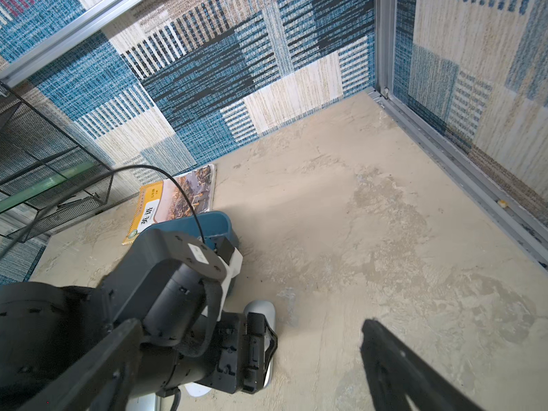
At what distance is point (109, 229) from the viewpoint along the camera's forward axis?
26.04 inches

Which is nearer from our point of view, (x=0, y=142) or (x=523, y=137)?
(x=523, y=137)

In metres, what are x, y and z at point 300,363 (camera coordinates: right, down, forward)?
(0.035, 0.206, 0.331)

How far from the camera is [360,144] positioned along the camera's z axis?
0.528 meters

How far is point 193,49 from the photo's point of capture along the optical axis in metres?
0.516

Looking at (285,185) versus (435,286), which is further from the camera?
(285,185)

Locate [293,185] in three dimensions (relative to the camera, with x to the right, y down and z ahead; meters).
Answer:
(0.040, -0.042, 0.523)

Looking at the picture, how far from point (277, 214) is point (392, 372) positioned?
0.412m

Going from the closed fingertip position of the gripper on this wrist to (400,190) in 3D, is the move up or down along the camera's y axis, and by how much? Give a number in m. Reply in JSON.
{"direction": "up", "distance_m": 0.075}

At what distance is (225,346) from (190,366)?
4.6cm

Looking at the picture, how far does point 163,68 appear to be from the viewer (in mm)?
527

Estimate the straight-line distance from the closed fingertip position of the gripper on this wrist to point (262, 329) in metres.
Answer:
0.191

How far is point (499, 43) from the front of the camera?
0.347 m

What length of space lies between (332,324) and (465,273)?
0.186 meters

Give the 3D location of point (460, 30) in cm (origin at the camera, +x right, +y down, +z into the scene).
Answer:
(29.2, -25.9, 39.6)

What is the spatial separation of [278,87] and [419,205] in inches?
16.73

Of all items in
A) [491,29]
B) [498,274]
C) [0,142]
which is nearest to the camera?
[498,274]

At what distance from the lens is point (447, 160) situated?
460 mm

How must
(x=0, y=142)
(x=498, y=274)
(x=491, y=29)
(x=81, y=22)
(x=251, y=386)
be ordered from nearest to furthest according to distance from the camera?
(x=251, y=386) → (x=498, y=274) → (x=491, y=29) → (x=81, y=22) → (x=0, y=142)

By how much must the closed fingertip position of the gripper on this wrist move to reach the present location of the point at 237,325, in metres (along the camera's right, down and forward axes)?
(-0.031, 0.071, 0.153)

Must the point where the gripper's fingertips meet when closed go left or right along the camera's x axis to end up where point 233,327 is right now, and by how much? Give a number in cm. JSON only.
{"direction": "left", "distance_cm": 3.6}

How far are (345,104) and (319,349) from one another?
1.768 ft

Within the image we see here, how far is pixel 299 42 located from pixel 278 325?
57.3cm

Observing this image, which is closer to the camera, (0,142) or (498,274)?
(498,274)

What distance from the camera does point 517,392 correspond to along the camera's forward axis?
0.867ft

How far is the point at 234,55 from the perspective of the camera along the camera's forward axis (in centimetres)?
54.4

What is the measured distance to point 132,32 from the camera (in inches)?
18.33
